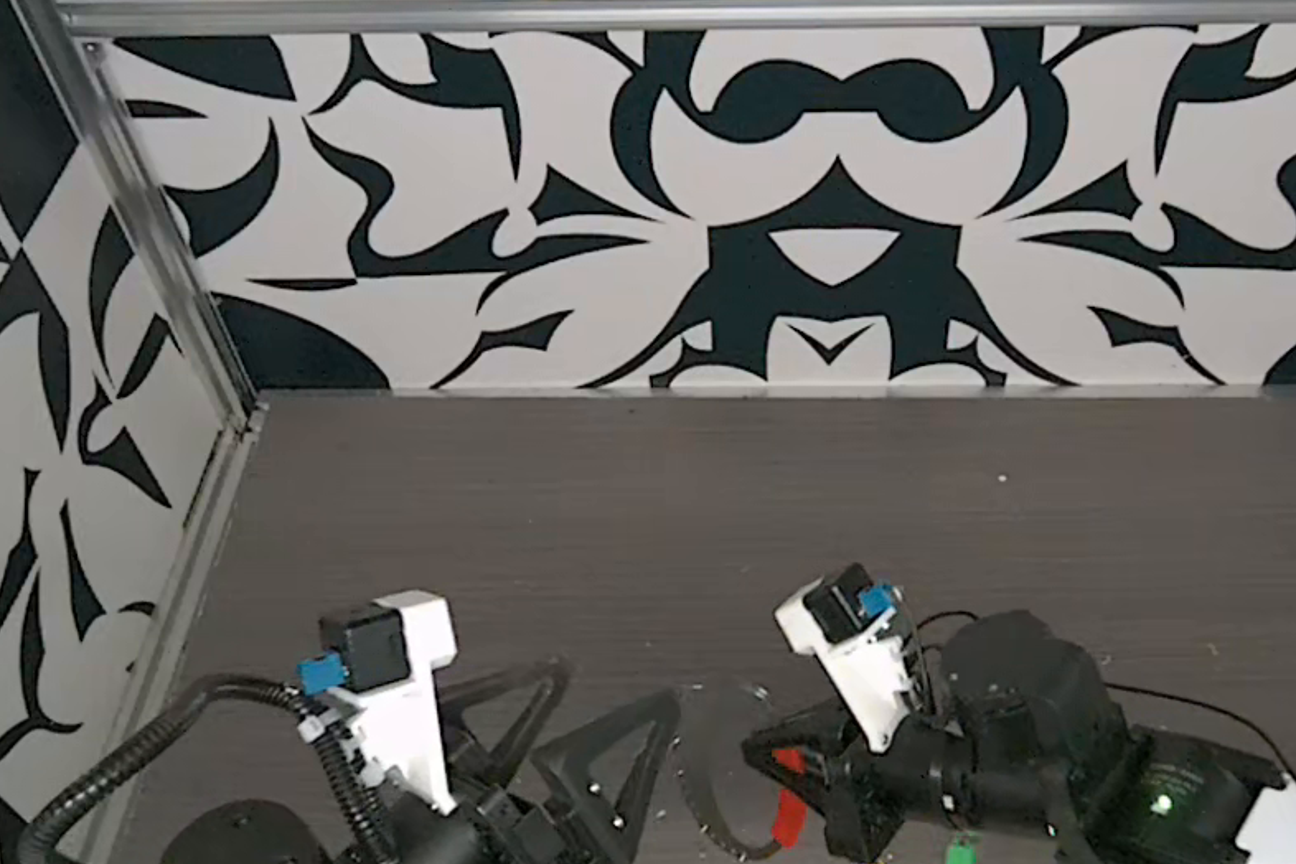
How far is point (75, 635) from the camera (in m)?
1.014
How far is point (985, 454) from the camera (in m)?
1.240
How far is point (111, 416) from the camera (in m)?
1.065
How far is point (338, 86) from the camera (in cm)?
102.0
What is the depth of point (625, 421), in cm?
123.4
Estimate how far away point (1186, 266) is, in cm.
115.8
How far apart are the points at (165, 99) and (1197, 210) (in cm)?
89.2
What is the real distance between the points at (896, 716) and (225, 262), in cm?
82.3
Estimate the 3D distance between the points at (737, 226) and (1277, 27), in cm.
47.0
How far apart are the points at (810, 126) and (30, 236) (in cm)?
61.6
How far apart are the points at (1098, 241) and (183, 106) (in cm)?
79.9
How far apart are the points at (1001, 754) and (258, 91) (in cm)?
82.3
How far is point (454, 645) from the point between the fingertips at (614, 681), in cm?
10.1
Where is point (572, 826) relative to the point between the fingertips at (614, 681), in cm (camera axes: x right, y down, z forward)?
-0.5, 4.8, -9.3
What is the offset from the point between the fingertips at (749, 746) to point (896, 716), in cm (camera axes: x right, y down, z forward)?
7.9, -2.9, -7.2
